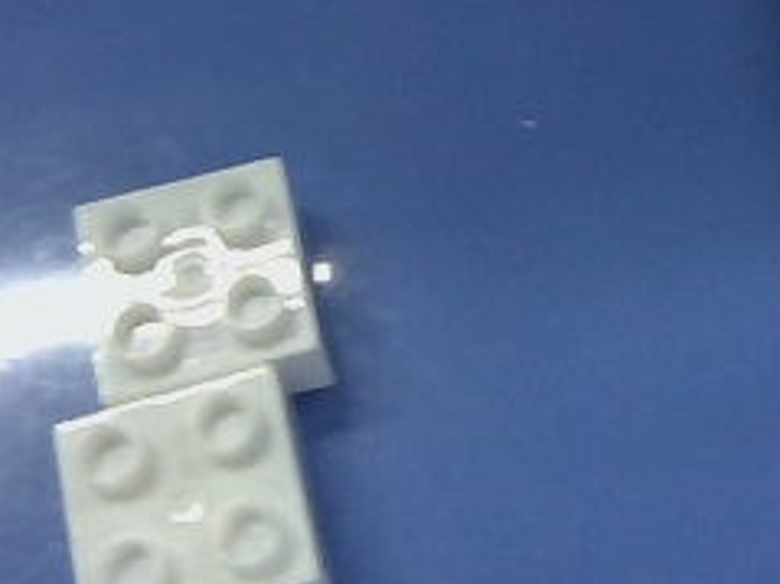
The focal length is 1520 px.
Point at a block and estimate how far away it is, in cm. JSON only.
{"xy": [194, 530], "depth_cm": 21.0}
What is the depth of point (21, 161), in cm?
25.6
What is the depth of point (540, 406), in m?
0.236
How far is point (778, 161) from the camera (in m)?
0.255
